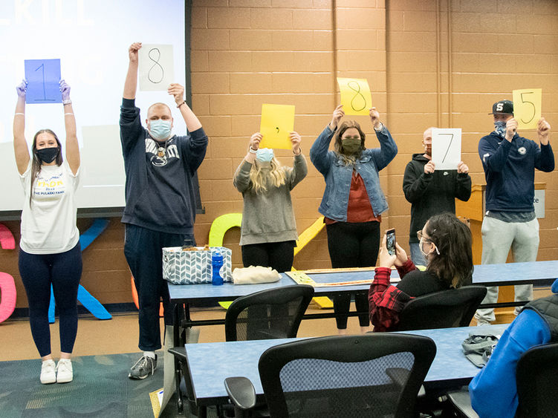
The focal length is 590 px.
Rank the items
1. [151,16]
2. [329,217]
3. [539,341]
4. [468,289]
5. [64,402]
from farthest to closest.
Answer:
1. [151,16]
2. [329,217]
3. [64,402]
4. [468,289]
5. [539,341]

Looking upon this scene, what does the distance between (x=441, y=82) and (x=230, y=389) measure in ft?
15.2

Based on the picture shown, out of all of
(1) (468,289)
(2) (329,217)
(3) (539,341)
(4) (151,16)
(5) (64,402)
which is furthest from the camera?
(4) (151,16)

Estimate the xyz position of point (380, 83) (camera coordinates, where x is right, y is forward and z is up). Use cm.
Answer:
(91, 530, 112)

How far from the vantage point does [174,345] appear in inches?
115

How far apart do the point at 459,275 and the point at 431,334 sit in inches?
10.7

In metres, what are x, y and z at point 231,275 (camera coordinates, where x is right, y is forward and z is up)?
(-0.25, 3.09, -0.34)

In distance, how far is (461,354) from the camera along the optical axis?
1.87 metres

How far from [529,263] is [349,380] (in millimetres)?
2443

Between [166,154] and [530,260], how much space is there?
2.67 metres

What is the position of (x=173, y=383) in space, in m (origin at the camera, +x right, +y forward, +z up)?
(-0.52, 2.92, -0.86)

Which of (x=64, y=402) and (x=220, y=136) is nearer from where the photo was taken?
(x=64, y=402)

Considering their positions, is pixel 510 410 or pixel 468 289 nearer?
pixel 510 410

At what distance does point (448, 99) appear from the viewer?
217 inches

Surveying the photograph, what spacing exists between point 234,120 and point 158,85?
201cm

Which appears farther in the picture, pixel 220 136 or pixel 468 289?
pixel 220 136

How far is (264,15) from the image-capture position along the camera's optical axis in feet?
17.0

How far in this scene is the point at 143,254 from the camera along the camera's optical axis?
133 inches

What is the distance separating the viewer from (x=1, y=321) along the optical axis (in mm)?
4793

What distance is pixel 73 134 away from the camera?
3486mm

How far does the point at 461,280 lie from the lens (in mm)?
2256

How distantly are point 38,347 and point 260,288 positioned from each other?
1.58 metres

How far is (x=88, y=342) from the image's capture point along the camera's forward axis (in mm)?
4305
